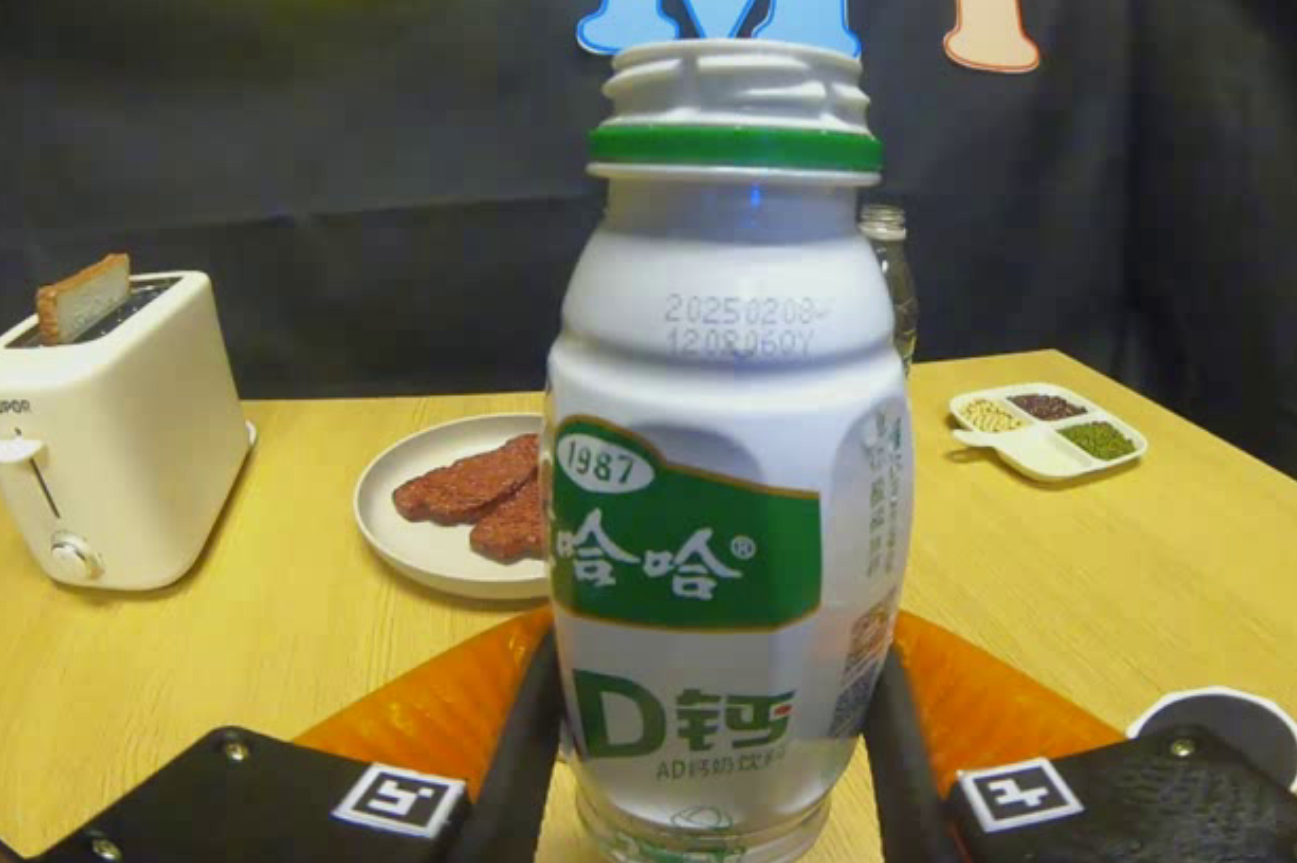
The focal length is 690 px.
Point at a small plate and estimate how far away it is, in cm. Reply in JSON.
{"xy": [422, 548], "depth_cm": 37.7}
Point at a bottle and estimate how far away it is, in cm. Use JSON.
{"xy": [724, 415], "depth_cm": 7.7}
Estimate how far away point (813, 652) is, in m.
0.088
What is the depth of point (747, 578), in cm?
8.1
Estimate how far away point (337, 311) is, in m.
0.612
